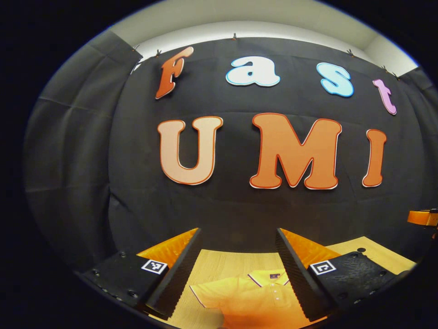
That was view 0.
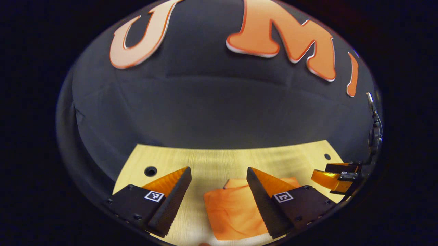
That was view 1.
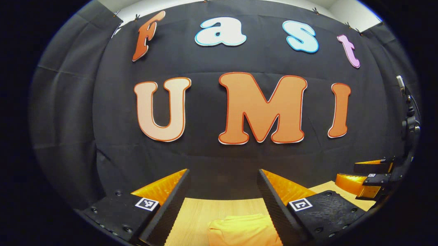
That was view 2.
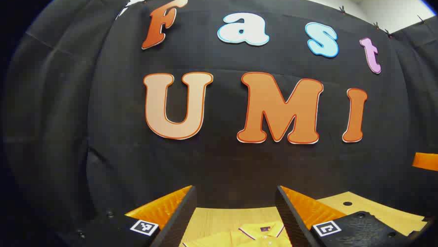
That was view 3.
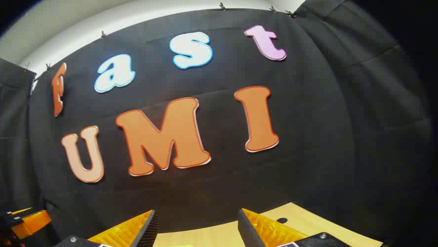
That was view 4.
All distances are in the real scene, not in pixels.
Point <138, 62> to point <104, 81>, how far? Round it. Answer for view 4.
0.20 m
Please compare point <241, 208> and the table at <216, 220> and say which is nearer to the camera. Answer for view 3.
The table at <216, 220>
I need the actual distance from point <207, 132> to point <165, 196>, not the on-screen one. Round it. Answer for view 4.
0.36 m
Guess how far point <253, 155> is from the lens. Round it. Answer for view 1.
0.46 m
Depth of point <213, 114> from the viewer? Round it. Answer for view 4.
0.64 m
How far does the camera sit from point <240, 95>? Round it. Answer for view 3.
0.62 m
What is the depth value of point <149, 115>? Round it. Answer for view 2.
0.56 m
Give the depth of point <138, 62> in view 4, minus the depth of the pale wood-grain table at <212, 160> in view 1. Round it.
0.21 m
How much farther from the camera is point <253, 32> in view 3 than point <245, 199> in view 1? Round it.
0.34 m
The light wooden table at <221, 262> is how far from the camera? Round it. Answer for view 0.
0.50 m
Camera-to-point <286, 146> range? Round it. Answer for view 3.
0.61 m
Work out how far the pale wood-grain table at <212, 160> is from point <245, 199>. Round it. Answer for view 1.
0.22 m
